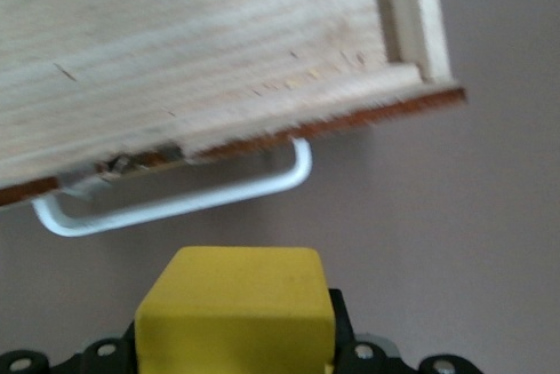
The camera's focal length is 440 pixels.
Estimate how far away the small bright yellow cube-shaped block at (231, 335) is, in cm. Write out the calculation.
Physical size ≈ 5.0 cm
Endpoints: (136, 335), (334, 335)
Apparent size = 334 − 136 = 198 px
Depth = focal length × physical size ÷ apparent size = 440 × 5.0 ÷ 198 = 11.1 cm
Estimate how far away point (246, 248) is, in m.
0.149
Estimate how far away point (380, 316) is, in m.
0.420
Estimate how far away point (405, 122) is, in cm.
39.2
